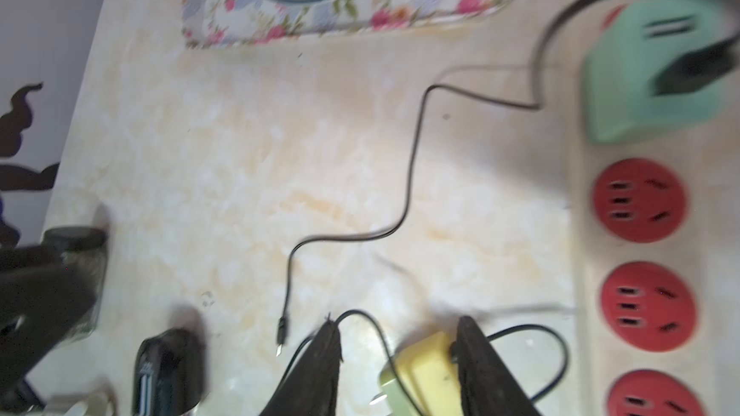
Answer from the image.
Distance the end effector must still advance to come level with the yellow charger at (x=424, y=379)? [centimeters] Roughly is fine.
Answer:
4 centimeters
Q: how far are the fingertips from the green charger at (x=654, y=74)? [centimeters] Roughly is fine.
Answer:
12 centimeters
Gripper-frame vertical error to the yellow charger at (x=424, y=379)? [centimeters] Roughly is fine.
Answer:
9 centimeters down
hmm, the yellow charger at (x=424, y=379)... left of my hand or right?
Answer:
right
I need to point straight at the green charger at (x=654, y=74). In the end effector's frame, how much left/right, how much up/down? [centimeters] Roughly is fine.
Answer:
8 centimeters right / 7 centimeters up
